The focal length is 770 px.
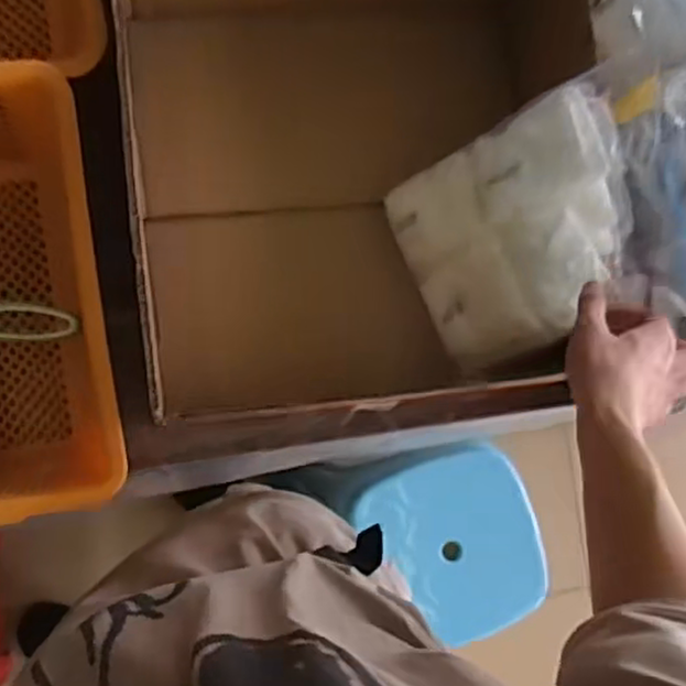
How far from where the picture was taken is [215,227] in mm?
788

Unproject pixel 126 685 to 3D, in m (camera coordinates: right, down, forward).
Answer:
(-0.106, 0.167, 0.353)

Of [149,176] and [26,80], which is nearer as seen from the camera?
[26,80]

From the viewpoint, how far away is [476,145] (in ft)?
2.389

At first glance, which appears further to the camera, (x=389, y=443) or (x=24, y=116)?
(x=389, y=443)

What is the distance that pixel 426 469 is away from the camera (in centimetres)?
112.6

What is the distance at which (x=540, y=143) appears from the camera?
27.47 inches

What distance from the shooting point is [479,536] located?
44.08 inches

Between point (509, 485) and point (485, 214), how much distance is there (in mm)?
550

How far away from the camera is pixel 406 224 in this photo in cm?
77.1

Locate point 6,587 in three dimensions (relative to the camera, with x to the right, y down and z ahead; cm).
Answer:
(-63.9, 46.3, 138.5)

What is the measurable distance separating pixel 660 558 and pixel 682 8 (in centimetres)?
57.7

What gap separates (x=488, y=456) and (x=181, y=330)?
559 mm

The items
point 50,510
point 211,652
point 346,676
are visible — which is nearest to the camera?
point 346,676

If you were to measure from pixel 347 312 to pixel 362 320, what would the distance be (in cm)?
2.0

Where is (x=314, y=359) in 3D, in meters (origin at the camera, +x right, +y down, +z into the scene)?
(-0.032, 0.020, 0.830)

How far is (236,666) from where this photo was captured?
32.0 cm

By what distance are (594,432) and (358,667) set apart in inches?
12.00

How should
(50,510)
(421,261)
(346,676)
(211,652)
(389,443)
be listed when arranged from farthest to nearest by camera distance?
1. (389,443)
2. (421,261)
3. (50,510)
4. (211,652)
5. (346,676)

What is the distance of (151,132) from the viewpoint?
0.803 metres

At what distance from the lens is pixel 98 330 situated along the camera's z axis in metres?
0.637

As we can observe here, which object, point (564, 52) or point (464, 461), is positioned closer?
point (564, 52)

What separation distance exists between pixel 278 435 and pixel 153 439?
12.5 centimetres
